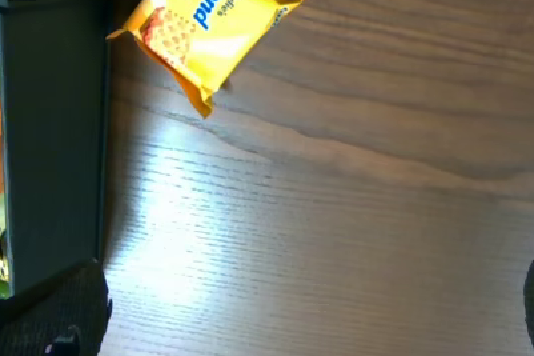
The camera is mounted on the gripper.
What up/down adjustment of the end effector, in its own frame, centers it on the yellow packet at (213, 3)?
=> 0.044 m up
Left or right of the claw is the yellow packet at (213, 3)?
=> left
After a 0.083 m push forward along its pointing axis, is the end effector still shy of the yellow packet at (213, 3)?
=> yes
